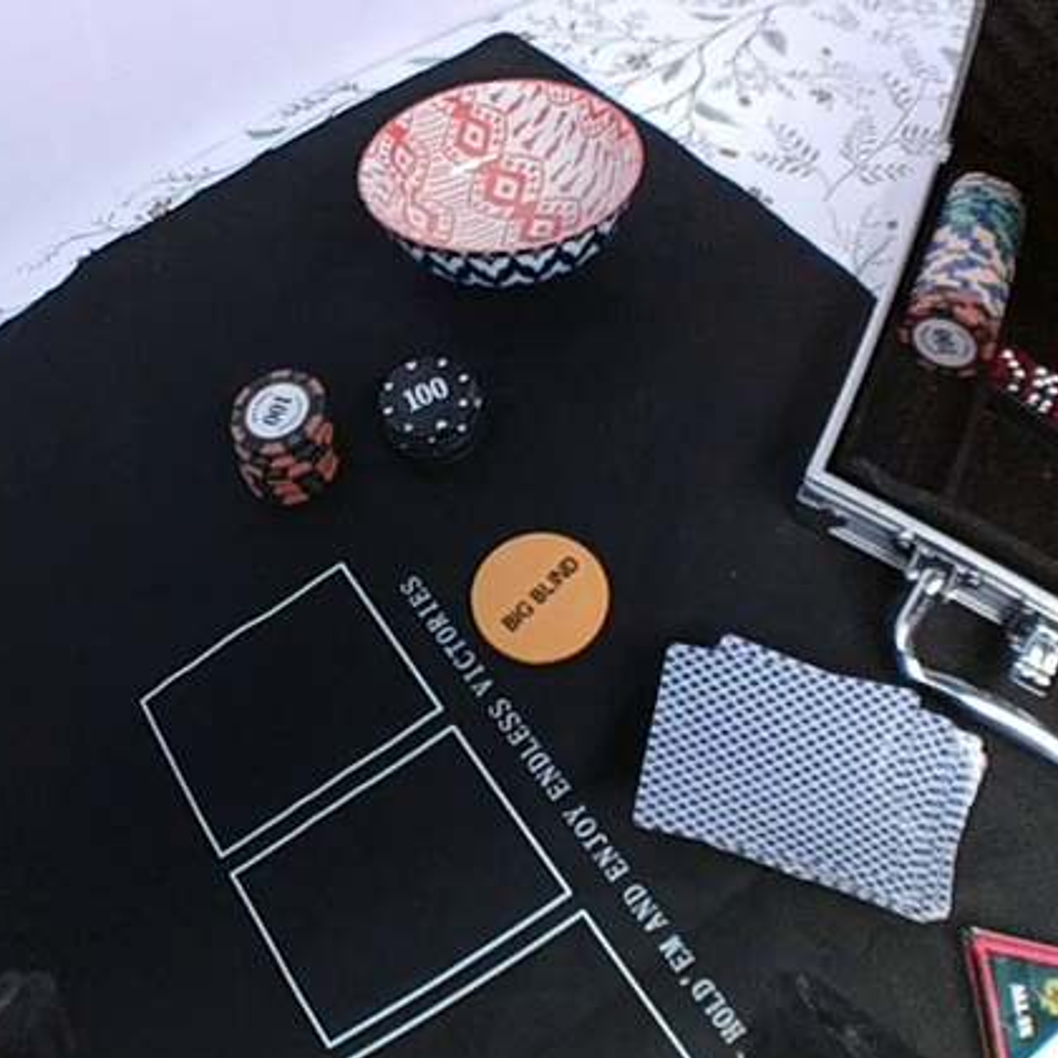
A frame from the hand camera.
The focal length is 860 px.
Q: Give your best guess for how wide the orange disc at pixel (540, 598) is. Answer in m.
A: ~0.048 metres
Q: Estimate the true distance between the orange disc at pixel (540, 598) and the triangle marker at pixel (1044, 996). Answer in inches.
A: ~9.1 inches
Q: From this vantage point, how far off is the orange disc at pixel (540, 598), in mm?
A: ~301 millimetres
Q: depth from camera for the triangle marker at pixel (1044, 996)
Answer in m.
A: ~0.209 metres
